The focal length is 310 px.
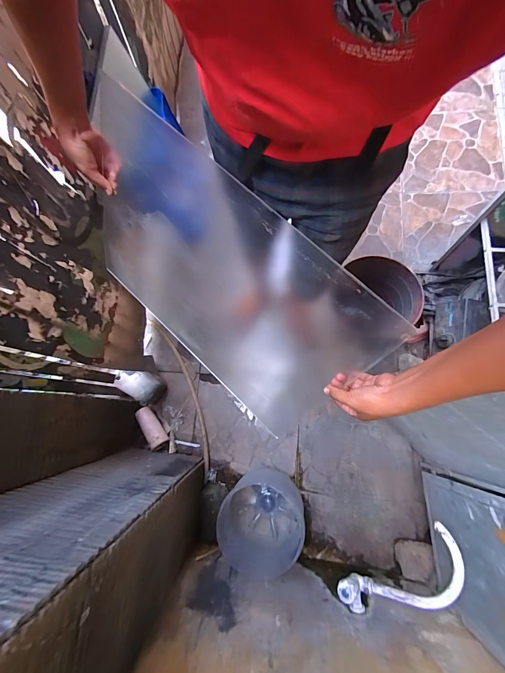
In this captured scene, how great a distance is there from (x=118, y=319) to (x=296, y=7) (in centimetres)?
102.4

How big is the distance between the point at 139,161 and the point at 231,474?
1174 mm

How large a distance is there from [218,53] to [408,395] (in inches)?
16.95

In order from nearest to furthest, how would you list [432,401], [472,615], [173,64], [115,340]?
[432,401], [472,615], [115,340], [173,64]

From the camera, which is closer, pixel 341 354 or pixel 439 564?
pixel 439 564

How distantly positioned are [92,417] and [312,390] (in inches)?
29.56

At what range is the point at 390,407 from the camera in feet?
1.360

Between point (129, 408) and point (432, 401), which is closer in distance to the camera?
point (432, 401)

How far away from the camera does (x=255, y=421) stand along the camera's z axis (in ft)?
3.875

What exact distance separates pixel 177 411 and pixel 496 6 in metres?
1.231

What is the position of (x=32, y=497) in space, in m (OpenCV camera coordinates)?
(-0.437, 0.320, 0.617)

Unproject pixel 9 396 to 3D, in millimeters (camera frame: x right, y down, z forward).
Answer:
(-496, 122, 633)

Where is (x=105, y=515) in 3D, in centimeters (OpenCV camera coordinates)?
(-26.4, 32.3, 55.8)

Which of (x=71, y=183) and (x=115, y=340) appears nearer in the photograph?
(x=71, y=183)

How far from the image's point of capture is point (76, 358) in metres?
0.886

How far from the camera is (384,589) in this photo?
0.769 m

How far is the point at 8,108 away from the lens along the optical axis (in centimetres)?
61.5

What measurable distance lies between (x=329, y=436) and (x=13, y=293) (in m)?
1.026

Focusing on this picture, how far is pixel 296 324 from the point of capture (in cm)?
124.3

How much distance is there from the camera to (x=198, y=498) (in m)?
1.082

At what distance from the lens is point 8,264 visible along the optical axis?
2.132ft

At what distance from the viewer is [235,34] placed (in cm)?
27.0

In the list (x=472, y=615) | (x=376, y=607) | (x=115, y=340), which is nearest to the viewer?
(x=472, y=615)
